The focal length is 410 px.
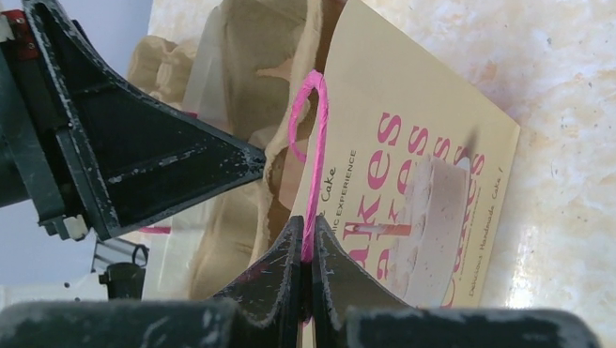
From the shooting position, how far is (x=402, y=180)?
23.7 cm

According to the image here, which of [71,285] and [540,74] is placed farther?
[71,285]

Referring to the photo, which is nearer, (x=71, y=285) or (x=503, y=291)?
(x=503, y=291)

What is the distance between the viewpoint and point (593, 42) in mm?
346

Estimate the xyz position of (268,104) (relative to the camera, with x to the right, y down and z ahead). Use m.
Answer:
(-0.024, -0.042, 0.244)

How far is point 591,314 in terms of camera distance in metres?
0.33

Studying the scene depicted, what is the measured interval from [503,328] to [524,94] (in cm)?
40.3

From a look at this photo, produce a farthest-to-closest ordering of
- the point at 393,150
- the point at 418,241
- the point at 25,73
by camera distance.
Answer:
the point at 418,241
the point at 393,150
the point at 25,73

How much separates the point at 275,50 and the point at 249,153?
6.8 centimetres

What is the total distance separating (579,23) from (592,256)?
20.7cm

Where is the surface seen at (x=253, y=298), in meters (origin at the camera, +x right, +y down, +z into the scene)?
(-0.010, 0.023, 0.077)

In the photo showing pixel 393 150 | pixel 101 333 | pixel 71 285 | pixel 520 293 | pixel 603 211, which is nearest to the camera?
pixel 101 333

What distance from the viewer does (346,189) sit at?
0.20 metres

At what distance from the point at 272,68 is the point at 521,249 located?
0.28 m

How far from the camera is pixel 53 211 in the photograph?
0.16 m

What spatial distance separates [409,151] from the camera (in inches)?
9.32

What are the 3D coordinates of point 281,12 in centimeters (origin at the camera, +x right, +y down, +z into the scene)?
(-1.4, -8.7, 21.7)

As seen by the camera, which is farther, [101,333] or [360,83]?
[360,83]

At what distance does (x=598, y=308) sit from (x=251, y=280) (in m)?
0.35

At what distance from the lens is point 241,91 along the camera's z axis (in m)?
0.24

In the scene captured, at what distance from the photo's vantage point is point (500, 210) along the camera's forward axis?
0.38 meters

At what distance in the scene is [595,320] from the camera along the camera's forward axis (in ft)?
1.06

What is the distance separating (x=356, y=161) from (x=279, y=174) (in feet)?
0.13
